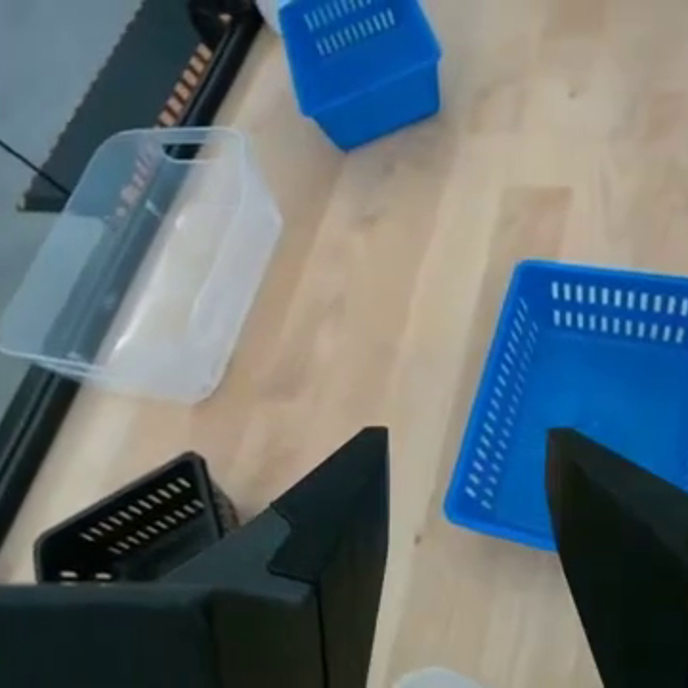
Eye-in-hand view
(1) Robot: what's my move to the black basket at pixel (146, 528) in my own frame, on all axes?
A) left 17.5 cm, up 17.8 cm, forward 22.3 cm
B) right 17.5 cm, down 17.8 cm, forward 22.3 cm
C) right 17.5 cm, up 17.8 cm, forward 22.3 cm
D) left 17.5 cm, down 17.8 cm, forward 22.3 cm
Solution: D
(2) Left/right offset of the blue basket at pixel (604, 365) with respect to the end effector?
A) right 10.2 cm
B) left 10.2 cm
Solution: A
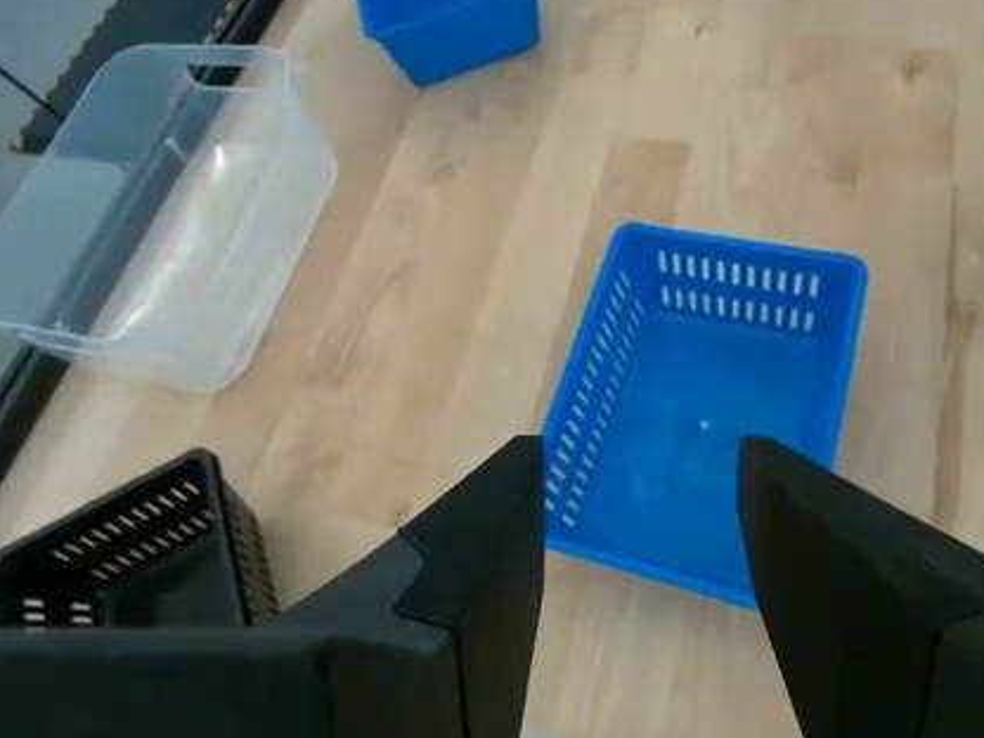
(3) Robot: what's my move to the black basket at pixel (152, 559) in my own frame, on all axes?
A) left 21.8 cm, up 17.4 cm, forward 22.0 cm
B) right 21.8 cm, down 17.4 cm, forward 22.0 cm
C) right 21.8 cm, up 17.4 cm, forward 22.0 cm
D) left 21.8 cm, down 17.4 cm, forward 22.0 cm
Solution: D
